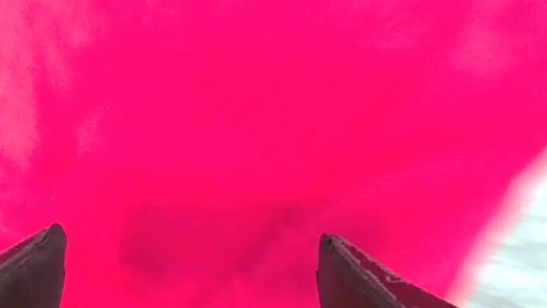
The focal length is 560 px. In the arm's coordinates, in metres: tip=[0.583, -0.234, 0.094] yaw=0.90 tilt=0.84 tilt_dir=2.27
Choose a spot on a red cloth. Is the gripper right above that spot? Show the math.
Red cloth: at (228, 47)
Spot straight below the gripper: (163, 216)
Offset right in the image ≈ 0.024 m
Offset up in the image ≈ 0.062 m
Image right, in the arm's axes = (cos(yaw), sin(yaw)) = (cos(0.90), sin(0.90)) = (0.622, 0.783)
Image up, in the arm's axes = (-sin(yaw), cos(yaw)) = (-0.783, 0.622)
Move = offset right · image right + offset up · image up = 0.024 · (0.622, 0.783) + 0.062 · (-0.783, 0.622) = (-0.034, 0.057) m
Target = tip + move = (0.583, -0.234) + (-0.034, 0.057) = (0.549, -0.177) m
Distance to move = √((-0.034)² + 0.057²) = 0.066 m
Lined up (within 0.02 m)? 0.066 ≥ 0.02, so no
